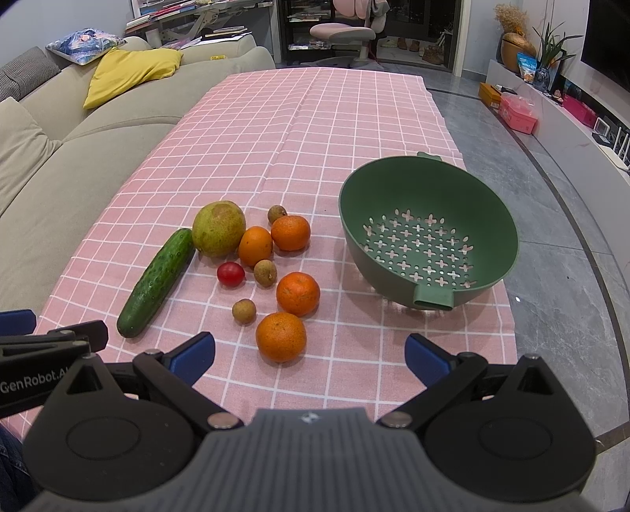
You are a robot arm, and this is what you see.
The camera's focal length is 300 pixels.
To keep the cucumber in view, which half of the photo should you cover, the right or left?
right

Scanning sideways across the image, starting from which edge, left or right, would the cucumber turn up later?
right

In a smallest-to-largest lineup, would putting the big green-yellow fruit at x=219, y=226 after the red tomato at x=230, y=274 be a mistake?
no

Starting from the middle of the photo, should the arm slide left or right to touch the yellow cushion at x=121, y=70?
left

